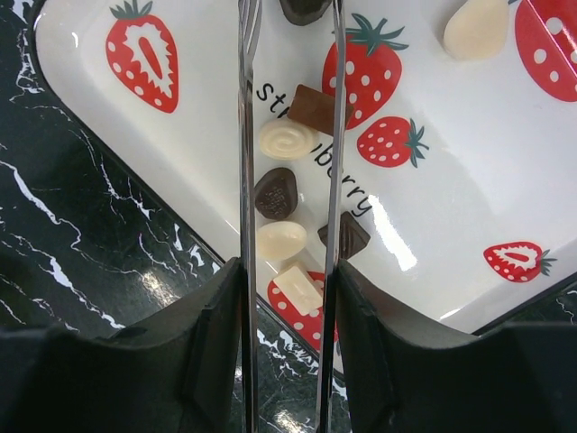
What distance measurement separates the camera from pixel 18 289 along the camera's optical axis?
0.30m

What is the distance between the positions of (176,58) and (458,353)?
231mm

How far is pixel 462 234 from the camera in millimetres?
240

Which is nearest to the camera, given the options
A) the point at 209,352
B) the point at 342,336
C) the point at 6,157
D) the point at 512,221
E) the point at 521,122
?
the point at 209,352

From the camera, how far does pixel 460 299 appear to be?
0.841 ft

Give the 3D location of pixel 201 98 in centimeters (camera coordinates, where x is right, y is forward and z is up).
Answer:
(-5.8, 22.6, 7.8)

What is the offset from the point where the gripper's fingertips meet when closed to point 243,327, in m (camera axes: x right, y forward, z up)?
(-0.016, -0.017, -0.021)

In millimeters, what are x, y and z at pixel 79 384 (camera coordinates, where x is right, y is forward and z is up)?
(-24, 40, -19)

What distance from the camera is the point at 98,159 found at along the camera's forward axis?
251 millimetres

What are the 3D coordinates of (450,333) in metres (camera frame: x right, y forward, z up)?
(0.033, 0.073, -0.023)

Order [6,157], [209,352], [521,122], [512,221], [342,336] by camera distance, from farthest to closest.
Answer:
[6,157], [512,221], [521,122], [342,336], [209,352]

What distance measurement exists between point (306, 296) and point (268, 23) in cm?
17.7

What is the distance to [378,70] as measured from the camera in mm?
211

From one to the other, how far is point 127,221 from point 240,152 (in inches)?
4.17

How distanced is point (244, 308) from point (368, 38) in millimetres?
169

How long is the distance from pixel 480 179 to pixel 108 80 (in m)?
0.25

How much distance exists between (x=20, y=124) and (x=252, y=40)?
178 millimetres

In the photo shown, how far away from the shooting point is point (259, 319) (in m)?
0.28

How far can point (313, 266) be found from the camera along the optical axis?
0.26 metres

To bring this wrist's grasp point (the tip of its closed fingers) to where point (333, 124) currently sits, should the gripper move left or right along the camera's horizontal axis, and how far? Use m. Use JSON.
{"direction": "right", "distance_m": 0.026}

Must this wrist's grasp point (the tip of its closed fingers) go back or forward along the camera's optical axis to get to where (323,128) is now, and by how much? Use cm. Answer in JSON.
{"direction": "forward", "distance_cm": 6.1}

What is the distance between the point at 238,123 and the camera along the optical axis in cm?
22.8

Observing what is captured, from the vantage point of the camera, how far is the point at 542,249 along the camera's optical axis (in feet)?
0.78

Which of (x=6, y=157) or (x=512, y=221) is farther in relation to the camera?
(x=6, y=157)

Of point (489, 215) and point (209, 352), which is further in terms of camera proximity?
point (489, 215)

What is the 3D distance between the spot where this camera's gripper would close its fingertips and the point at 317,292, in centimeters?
10.7

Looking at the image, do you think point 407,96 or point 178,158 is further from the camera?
point 178,158
